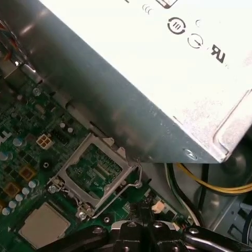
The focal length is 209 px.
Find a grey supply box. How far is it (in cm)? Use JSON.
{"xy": [170, 79], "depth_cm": 6.8}
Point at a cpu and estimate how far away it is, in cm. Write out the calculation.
Pixel: (45, 226)
Edge pixels: (30, 243), (59, 212)
Apparent size = √((59 − 30)² + (243 − 212)²) = 42 px
Physical size ≈ 3.4 cm
Depth = focal length × physical size ÷ apparent size = 209 × 3.4 ÷ 42 = 16.9 cm
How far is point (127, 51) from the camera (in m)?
0.068
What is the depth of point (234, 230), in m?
0.211
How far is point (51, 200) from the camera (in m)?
0.184
